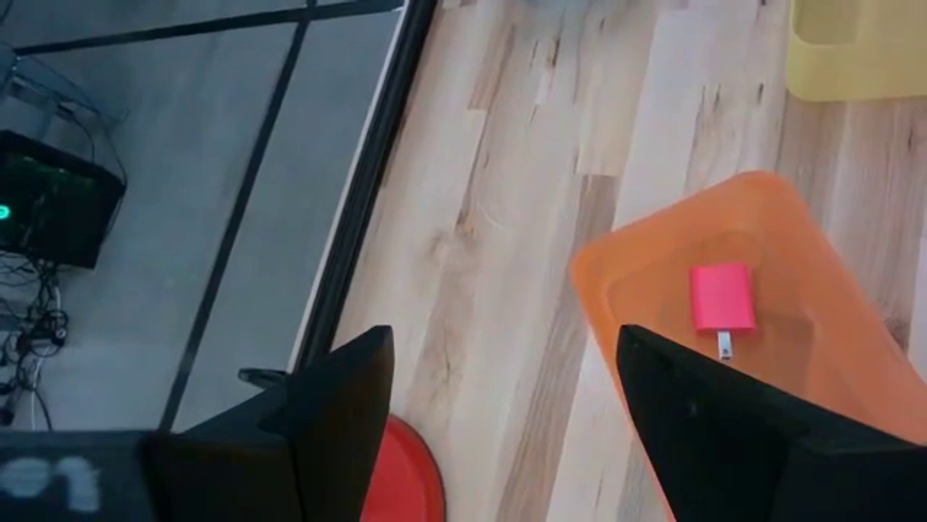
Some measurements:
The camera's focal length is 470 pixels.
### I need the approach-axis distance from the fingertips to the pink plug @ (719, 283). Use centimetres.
16.4 cm

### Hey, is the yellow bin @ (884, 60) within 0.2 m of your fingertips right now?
no

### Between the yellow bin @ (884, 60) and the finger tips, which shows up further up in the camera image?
the yellow bin @ (884, 60)

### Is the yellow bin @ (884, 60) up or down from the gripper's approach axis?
up

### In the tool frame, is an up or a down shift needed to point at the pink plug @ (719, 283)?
down

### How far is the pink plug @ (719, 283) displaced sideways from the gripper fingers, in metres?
0.141 m to the right

